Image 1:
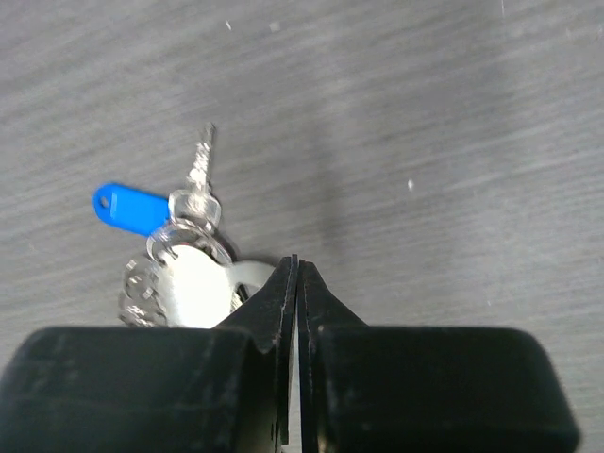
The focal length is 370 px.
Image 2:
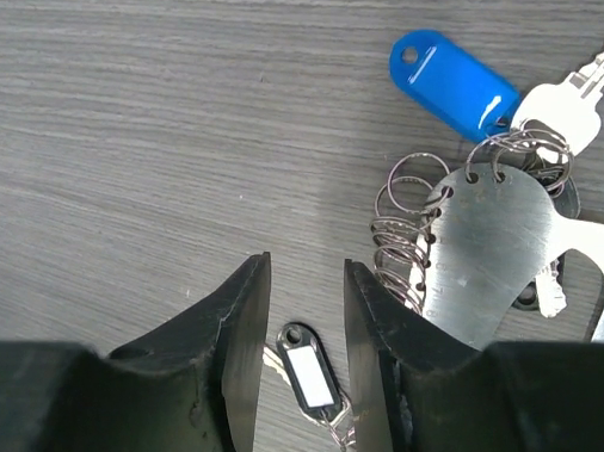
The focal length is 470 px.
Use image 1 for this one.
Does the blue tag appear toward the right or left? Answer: left
